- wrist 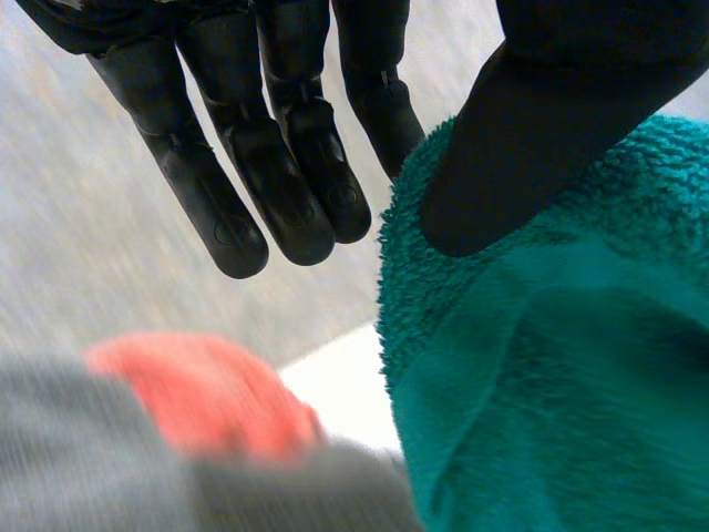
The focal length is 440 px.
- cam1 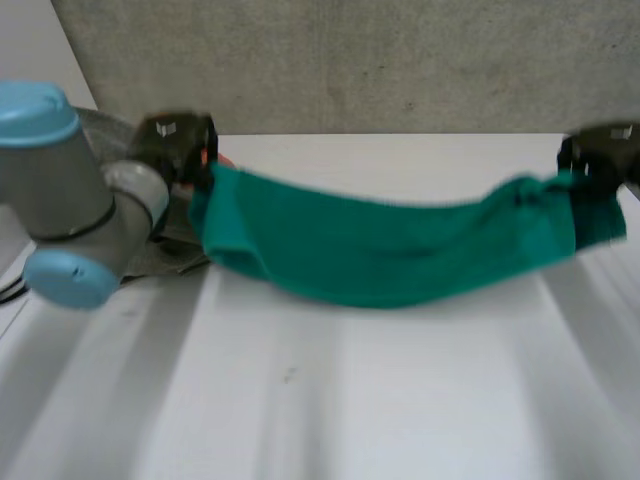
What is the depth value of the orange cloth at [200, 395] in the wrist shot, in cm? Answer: 25.9
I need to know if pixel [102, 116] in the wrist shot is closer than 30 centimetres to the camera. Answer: no
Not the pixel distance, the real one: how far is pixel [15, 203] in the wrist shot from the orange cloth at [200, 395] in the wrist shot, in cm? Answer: 40.2
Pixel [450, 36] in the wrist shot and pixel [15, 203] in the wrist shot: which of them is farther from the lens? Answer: pixel [450, 36] in the wrist shot
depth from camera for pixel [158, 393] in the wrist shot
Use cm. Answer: 25.3
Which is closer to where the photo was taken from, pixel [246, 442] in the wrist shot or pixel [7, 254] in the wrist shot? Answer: pixel [246, 442] in the wrist shot
